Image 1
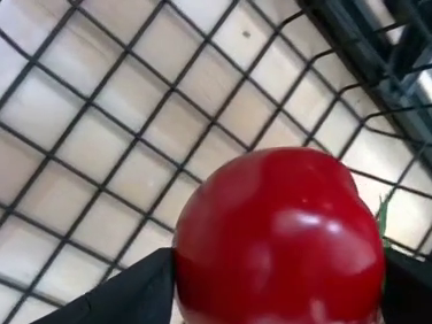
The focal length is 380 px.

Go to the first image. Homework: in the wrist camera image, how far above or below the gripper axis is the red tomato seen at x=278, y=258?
1.3 centimetres up

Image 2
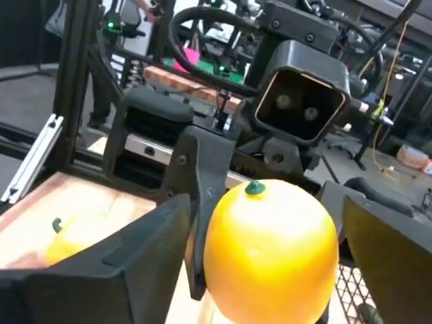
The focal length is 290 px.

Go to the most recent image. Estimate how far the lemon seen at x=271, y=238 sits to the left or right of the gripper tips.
0.2 centimetres left

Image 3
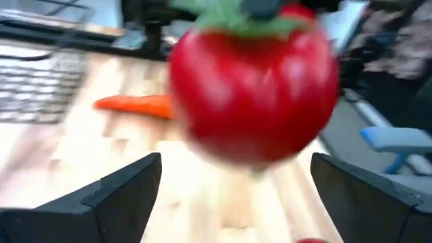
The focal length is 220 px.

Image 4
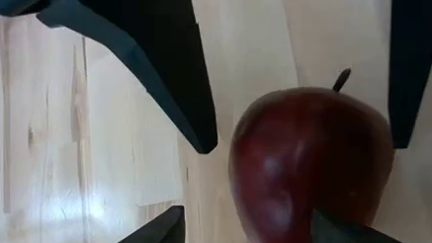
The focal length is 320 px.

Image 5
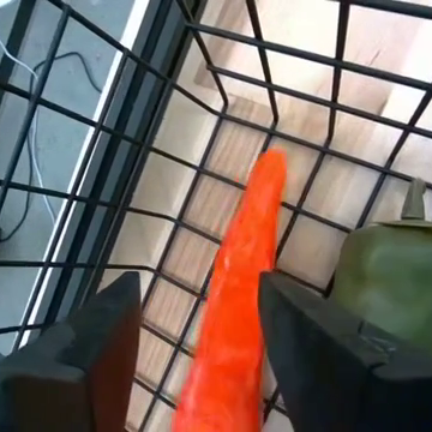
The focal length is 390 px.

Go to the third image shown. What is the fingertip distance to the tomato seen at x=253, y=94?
4.4 centimetres

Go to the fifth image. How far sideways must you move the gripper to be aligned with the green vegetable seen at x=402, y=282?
6.7 centimetres right

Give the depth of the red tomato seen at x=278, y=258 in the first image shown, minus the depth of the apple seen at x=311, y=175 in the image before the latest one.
-2.5 centimetres

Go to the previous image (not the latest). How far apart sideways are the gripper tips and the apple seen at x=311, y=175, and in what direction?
2.2 centimetres right

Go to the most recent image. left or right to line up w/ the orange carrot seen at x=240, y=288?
right

